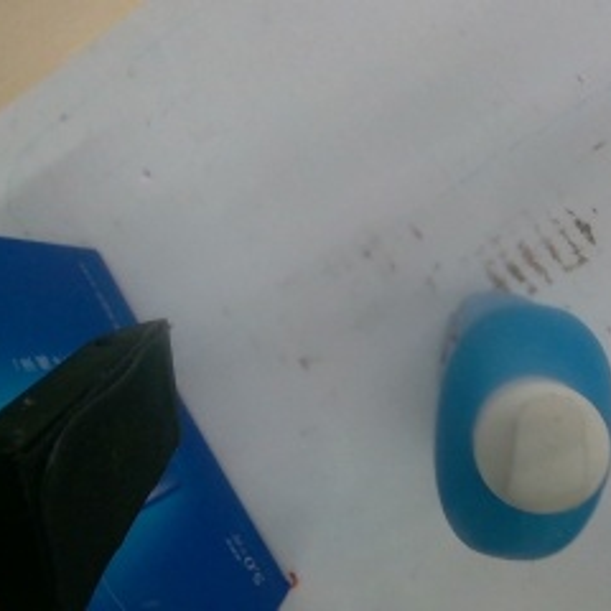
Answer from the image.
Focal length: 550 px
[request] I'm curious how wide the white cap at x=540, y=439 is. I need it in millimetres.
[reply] 32
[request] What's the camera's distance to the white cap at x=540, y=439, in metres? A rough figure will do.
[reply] 0.13
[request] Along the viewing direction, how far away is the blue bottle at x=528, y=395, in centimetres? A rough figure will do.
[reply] 13
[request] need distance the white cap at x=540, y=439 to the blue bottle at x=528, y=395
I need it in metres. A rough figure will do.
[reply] 0.01
